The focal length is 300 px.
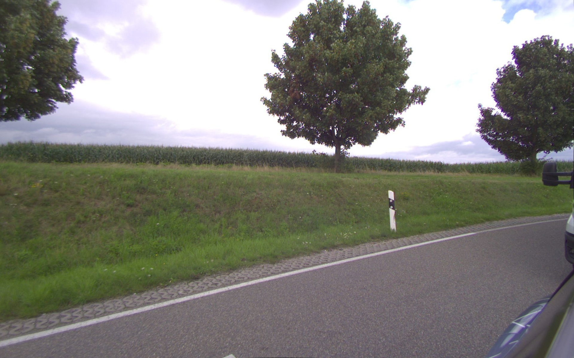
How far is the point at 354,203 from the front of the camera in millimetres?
9930

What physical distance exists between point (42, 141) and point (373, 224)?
28.4 metres

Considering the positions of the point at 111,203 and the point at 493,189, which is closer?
the point at 111,203

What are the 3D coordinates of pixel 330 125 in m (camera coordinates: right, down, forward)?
(2.96, -3.01, 18.45)

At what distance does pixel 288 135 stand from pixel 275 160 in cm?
740

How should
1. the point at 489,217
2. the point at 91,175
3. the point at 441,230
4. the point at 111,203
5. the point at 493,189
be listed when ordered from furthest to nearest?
1. the point at 493,189
2. the point at 489,217
3. the point at 441,230
4. the point at 91,175
5. the point at 111,203

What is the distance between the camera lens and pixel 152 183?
7.65 m

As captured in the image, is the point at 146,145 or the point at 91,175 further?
the point at 146,145

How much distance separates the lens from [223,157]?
27161mm

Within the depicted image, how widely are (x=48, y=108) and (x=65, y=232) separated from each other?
13958 mm

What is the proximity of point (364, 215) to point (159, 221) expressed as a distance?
19.5 feet

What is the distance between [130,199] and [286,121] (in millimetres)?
14266

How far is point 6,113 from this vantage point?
587 inches

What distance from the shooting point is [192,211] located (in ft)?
23.6

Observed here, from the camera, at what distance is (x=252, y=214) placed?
7.79 meters

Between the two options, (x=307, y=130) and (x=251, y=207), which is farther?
(x=307, y=130)

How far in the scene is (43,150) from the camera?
76.2ft

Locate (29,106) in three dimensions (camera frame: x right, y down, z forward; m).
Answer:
(-11.84, -3.08, 13.83)

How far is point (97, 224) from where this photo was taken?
6013mm

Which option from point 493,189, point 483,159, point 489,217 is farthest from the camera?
point 483,159

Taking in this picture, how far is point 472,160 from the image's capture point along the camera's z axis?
43760 mm

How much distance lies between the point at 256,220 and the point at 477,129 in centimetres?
2815

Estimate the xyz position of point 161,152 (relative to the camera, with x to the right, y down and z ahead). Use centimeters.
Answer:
(-1029, -192, 2520)
